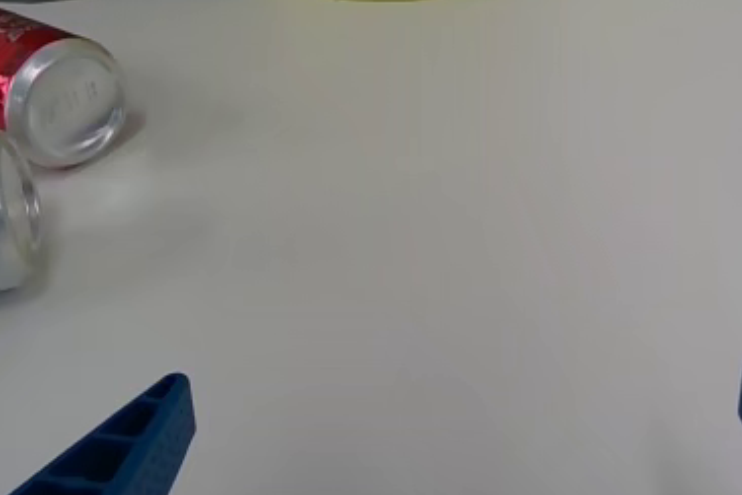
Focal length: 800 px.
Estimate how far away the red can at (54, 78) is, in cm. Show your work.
Actual size ~ 5.4 cm
Opposite edges: (54, 29), (54, 167)
Apparent size = 167 - 29 = 138 px
Distance from the camera = focal length * actual size / apparent size = 800 * 5.4 / 138 = 31.3 cm
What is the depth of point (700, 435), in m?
0.219
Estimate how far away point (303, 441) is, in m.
0.217
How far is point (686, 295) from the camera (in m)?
0.264
